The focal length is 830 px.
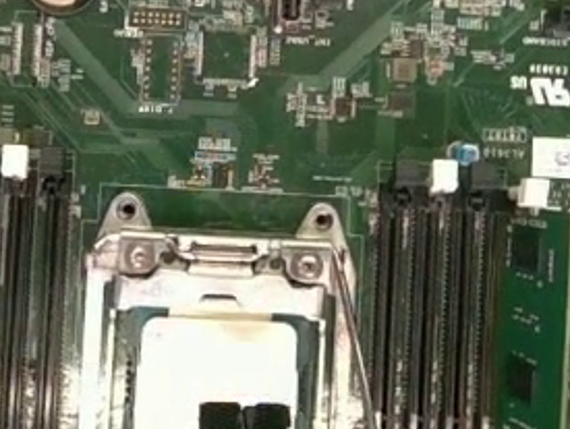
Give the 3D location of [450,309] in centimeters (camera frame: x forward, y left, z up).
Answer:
(24.0, -4.6, -2.6)

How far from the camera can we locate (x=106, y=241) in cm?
22.8

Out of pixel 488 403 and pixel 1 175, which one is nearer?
pixel 1 175

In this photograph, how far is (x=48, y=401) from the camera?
0.760ft

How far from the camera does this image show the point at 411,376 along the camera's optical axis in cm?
24.1

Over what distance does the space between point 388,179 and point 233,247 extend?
4.9cm

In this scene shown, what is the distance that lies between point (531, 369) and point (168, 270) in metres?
0.098

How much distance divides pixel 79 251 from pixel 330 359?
0.252 feet

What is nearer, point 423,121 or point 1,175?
point 1,175

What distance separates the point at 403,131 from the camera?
240 mm

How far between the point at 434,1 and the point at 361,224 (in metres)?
0.068

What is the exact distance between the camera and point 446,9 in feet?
0.785

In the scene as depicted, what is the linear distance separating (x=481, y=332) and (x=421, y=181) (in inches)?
1.91

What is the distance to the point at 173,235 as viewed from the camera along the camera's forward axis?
22.9cm

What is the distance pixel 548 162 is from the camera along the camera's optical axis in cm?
24.5

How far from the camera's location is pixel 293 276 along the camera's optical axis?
232 mm

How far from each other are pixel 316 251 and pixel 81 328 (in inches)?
2.72

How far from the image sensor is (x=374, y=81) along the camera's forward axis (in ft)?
0.781

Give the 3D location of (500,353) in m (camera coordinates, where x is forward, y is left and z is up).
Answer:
(0.238, -0.058, -0.037)

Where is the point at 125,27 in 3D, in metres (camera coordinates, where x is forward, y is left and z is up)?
(0.228, 0.045, 0.053)
